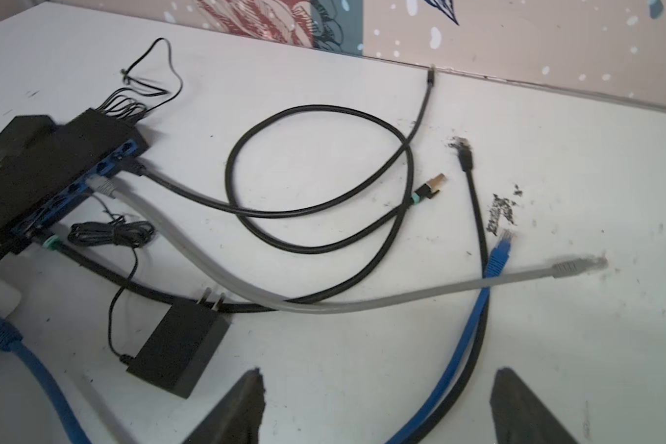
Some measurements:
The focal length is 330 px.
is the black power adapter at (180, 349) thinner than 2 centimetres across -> no
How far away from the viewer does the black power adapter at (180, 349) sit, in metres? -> ~0.21 metres
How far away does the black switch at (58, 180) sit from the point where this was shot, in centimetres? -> ~30 centimetres
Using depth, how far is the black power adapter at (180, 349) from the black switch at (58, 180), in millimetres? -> ~210 millimetres
